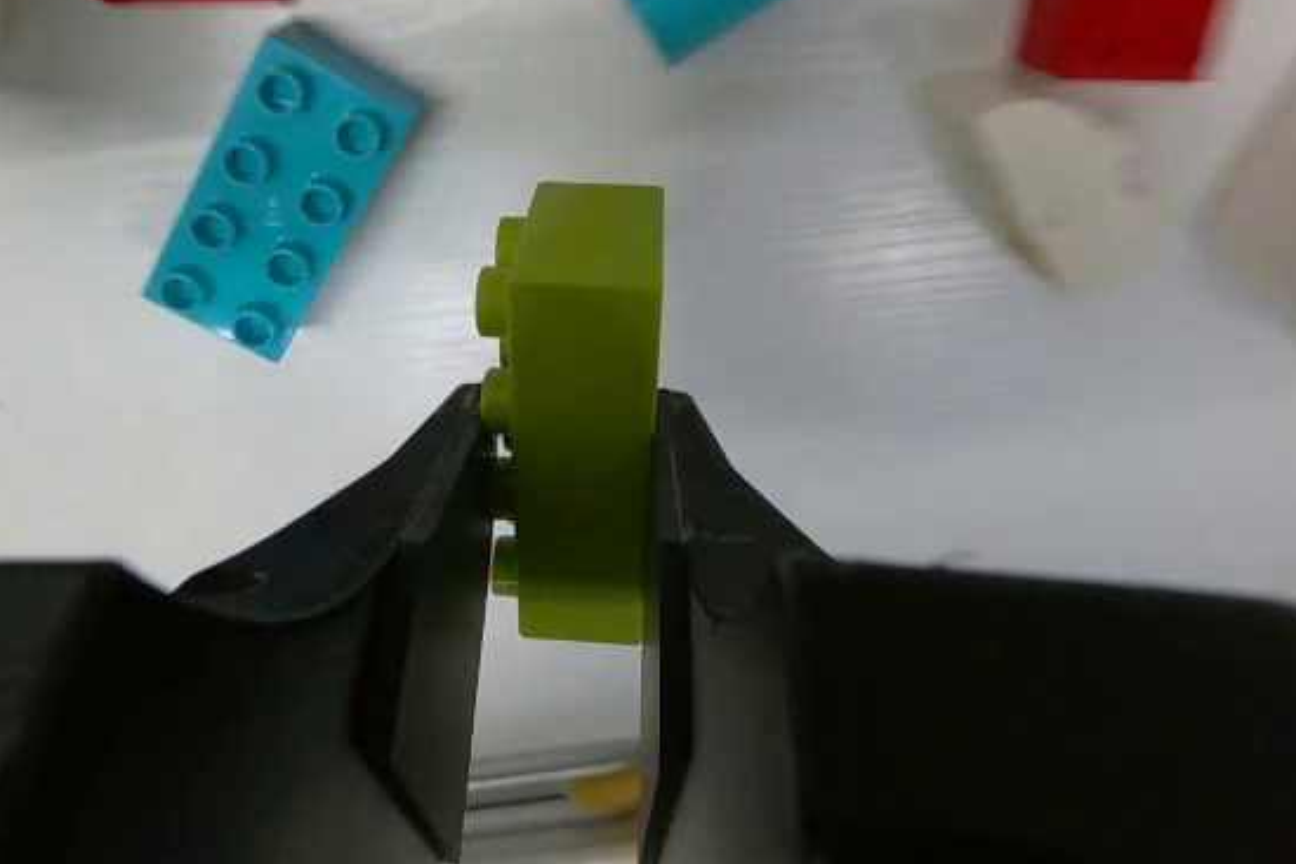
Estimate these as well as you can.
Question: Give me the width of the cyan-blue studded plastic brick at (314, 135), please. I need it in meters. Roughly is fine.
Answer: 0.03

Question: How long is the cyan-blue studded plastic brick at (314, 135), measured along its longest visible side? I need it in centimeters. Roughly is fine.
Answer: 7

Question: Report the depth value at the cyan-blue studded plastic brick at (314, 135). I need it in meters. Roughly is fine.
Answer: 0.18

